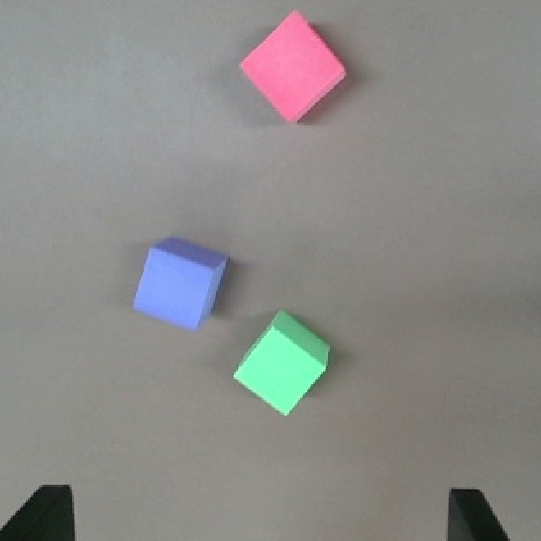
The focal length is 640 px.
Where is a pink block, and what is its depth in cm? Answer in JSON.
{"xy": [292, 66], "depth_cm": 50.5}
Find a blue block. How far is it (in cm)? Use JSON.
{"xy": [184, 271], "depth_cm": 55.1}
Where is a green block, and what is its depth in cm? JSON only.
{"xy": [286, 361], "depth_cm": 56.0}
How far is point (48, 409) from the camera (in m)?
0.661
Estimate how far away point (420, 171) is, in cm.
57.2
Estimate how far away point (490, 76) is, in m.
0.548
